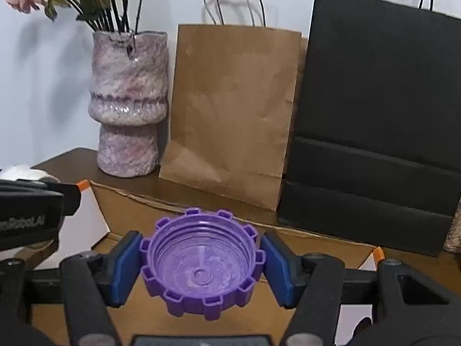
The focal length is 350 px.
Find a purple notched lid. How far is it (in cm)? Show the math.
Position in the image: (201, 267)
Edge pixels: (142, 260), (262, 268)
Apparent size = sqrt((262 - 142)^2 + (268 - 260)^2) = 120 px
Real size: about 4.7 cm
Distance from the camera = focal length * real size / apparent size = 350 * 4.7 / 120 = 13.7 cm
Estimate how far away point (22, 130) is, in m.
0.830
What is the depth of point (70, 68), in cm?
72.1
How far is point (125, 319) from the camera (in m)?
0.297
